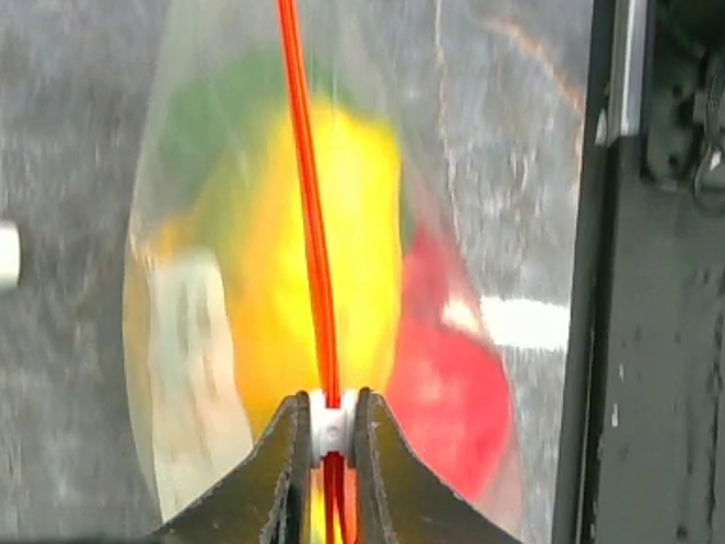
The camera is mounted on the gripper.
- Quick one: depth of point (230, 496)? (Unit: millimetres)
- Around 94 millimeters.
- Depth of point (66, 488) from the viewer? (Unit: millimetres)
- Around 352 millimeters.
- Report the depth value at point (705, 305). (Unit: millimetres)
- Around 396 millimeters.
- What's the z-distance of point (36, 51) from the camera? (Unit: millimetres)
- Around 396 millimeters.
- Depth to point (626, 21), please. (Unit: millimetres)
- Around 426 millimeters.
